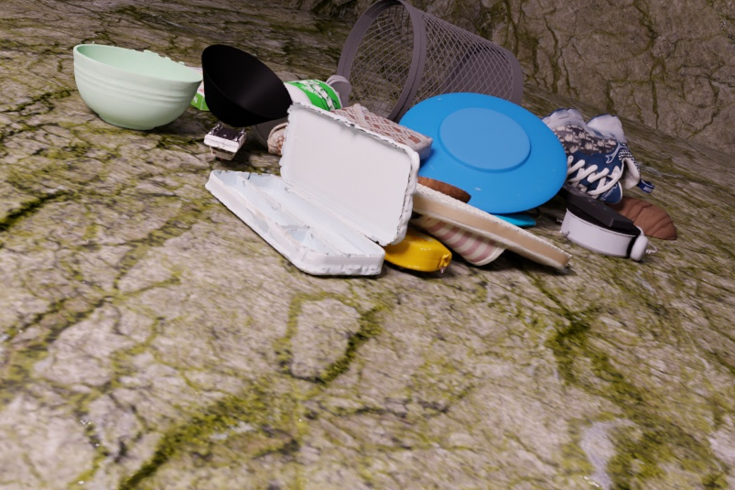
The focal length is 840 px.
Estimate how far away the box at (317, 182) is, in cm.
77.9
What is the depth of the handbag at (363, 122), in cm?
100.1
